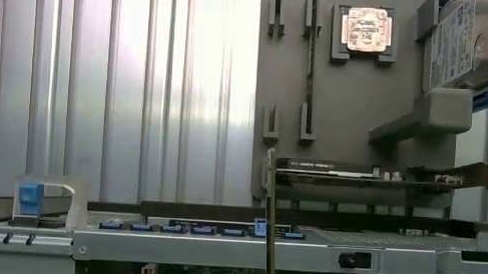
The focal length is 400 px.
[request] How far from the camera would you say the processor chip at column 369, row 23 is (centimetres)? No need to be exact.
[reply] about 39 centimetres
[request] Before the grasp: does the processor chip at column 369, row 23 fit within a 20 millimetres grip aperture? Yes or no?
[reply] no
